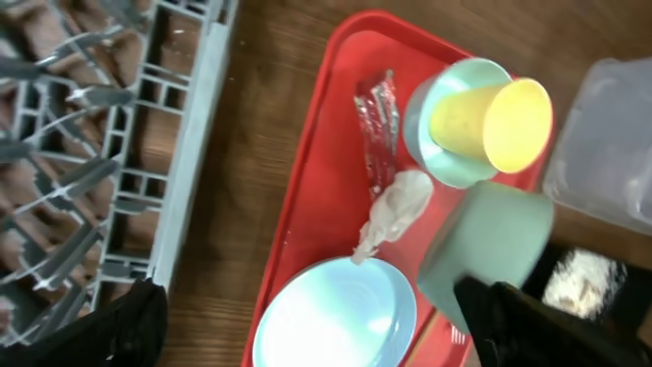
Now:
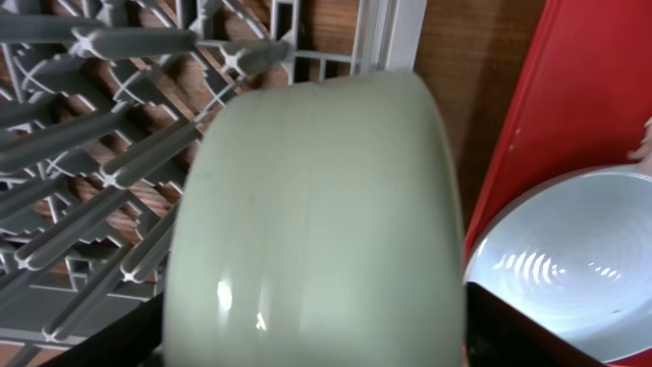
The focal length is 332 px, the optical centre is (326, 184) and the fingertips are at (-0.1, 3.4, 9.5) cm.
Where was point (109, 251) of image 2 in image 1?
out of view
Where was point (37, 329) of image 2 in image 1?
out of view
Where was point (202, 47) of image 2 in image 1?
[34, 154]
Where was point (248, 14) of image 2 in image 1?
[84, 137]
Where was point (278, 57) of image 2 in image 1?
[107, 172]
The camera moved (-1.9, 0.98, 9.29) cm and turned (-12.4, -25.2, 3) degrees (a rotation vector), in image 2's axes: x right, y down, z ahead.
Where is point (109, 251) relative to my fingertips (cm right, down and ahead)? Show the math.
Match in image 1: out of view, so can't triangulate
Depth by eye ≈ 26.5 cm
Right of the camera ≈ -17.5 cm
Down from the camera ≈ 5.4 cm
Offset = (right, down, depth) − fingertips = (-17.5, 5.4, 26.5) − (-0.1, 3.4, 9.5) = (-17.4, 2.0, 17.0) cm
Between the fingers? no
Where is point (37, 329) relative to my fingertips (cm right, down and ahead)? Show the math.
Match in image 1: out of view, so can't triangulate
Depth by eye ≈ 24.1 cm
Right of the camera ≈ -21.3 cm
Down from the camera ≈ 10.7 cm
Offset = (right, down, depth) − fingertips = (-21.3, 10.7, 24.1) − (-0.1, 3.4, 9.5) = (-21.2, 7.3, 14.6) cm
Between the fingers? no
